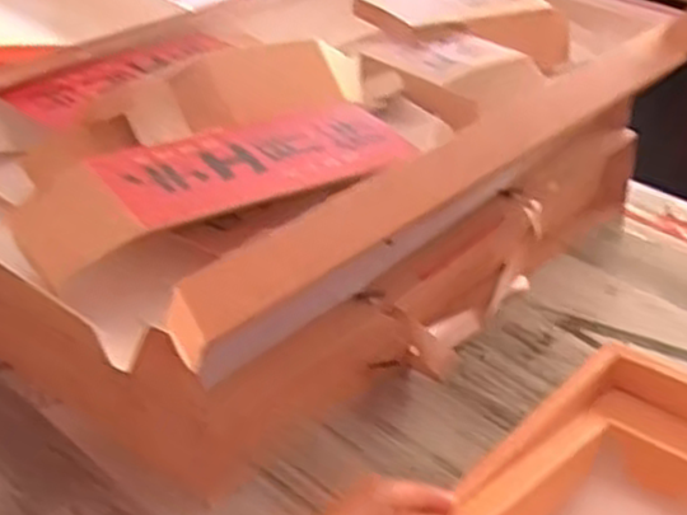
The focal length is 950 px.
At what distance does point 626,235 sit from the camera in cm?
84.4

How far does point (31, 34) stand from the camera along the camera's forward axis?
1.010 metres

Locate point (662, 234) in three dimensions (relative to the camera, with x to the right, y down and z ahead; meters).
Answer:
(0.288, -0.022, 0.840)

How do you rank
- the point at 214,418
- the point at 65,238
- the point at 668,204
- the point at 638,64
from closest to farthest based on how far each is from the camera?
the point at 65,238 < the point at 214,418 < the point at 638,64 < the point at 668,204

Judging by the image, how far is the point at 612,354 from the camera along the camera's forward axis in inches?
23.93

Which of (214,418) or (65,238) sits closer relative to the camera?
(65,238)

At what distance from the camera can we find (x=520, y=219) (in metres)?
0.754

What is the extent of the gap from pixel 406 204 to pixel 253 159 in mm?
89

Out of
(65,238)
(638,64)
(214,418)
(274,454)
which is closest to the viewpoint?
(65,238)

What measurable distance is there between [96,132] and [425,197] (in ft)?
0.785

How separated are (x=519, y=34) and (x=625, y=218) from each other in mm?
213

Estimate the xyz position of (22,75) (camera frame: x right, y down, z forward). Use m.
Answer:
(-0.218, -0.123, 0.711)

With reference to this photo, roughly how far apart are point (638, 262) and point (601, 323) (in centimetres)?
9.2

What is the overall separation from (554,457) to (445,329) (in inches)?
7.48

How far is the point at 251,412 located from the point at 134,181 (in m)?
0.155

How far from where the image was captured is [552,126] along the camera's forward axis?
2.011ft

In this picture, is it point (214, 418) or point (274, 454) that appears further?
point (274, 454)

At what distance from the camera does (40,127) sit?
0.702 m

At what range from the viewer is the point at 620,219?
2.845ft

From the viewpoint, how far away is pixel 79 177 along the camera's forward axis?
54.1 cm

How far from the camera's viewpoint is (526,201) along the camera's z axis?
76.2cm

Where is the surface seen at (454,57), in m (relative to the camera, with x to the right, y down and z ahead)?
(0.081, -0.142, 0.696)
